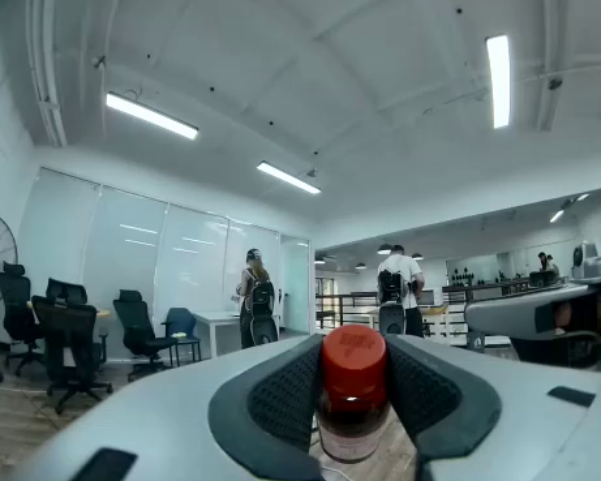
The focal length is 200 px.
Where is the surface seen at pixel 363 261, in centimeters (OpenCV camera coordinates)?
(182.2, 62.3, 554.1)

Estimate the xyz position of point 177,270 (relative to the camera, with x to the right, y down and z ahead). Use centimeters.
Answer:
(-191.5, 45.1, 293.9)

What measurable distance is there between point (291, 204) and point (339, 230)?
1.315m

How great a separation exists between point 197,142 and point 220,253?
2.039 m

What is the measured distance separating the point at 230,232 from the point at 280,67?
276.6 cm

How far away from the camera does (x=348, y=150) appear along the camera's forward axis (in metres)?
3.534

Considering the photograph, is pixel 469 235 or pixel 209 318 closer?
pixel 209 318

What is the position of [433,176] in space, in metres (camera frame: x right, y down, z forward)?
(2.396, -1.219, 2.978)

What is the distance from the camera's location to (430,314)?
200.0cm

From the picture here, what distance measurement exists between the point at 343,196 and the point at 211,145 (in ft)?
9.833

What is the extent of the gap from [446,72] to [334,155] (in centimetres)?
242.8

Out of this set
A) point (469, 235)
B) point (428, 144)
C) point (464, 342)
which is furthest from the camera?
point (469, 235)

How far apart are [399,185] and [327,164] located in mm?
1557

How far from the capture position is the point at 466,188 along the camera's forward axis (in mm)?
2503

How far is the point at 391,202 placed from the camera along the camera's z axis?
11.739ft

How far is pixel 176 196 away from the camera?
10.182ft

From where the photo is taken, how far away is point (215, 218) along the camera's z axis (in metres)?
3.514

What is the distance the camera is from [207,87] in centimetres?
245.4

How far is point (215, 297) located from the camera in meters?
3.236

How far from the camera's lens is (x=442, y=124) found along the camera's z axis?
2.496 metres

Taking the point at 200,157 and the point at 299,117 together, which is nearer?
the point at 299,117

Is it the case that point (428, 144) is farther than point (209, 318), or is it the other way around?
point (428, 144)

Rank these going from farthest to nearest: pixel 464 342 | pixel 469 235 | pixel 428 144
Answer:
pixel 469 235 → pixel 428 144 → pixel 464 342
